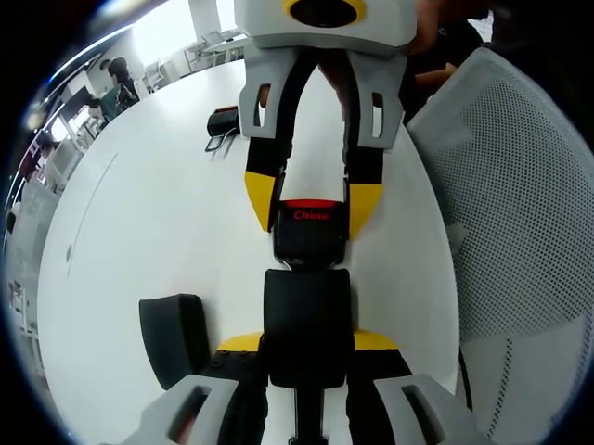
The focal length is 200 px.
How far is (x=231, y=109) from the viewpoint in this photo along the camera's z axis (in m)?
0.202

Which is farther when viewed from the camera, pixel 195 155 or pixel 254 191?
pixel 195 155

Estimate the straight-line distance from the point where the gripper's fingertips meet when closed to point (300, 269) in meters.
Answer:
0.039

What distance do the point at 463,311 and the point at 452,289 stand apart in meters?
0.040

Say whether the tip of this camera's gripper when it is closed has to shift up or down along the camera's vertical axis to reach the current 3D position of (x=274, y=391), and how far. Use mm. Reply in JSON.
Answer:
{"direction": "down", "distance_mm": 53}

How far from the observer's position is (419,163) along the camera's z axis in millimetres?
187

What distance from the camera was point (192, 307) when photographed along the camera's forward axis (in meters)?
0.117

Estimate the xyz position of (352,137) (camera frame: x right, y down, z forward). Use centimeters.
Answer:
(2.6, -5.8, 10.3)

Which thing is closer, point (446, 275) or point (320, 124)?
point (446, 275)

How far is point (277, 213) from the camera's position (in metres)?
0.136

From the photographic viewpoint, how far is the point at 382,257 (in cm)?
14.6

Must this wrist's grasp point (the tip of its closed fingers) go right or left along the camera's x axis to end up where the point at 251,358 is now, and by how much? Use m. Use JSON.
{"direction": "left", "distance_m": 0.028}

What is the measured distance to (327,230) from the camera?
0.129 metres

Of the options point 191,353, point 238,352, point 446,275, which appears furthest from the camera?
point 446,275

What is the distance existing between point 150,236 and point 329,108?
277 millimetres

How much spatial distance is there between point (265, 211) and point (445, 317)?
16.6 cm

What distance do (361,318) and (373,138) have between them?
11.9 centimetres

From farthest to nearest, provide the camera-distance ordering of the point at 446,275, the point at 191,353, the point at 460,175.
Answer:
the point at 460,175
the point at 446,275
the point at 191,353

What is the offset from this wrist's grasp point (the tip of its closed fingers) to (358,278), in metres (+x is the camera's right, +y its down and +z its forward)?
(0.035, -0.027, 0.025)

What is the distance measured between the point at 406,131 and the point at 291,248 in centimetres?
22.3

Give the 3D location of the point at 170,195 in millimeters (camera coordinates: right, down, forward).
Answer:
(-156, -47, 183)

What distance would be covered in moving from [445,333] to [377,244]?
9.8 cm

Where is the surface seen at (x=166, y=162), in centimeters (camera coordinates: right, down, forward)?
(-19.5, -10.3, 20.9)

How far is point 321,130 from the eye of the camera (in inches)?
8.23

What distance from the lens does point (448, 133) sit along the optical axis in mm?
165

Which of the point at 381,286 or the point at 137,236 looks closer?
the point at 381,286

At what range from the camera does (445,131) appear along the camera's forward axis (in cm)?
16.8
